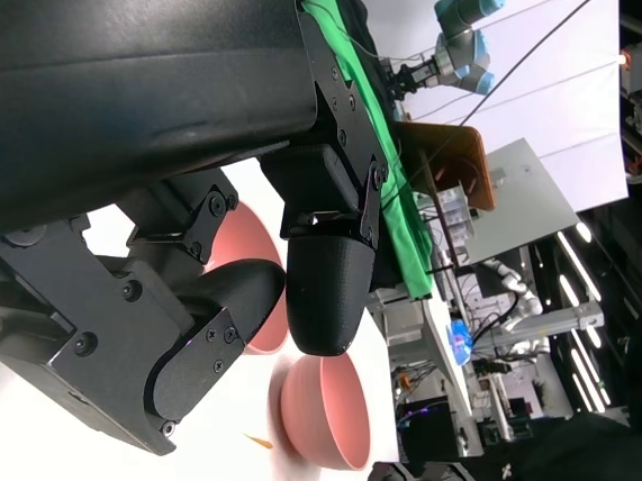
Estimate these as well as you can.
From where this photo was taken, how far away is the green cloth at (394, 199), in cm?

Estimated at 101.9 centimeters.

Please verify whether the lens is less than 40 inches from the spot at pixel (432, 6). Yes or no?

No.

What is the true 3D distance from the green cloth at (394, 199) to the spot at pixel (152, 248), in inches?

Looks like 36.5 inches.

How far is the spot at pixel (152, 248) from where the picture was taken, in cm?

Roughly 12.2 centimeters from the viewpoint.

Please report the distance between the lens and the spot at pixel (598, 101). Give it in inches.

It's roughly 79.3 inches from the lens.

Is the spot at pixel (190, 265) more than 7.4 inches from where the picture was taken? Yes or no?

No.

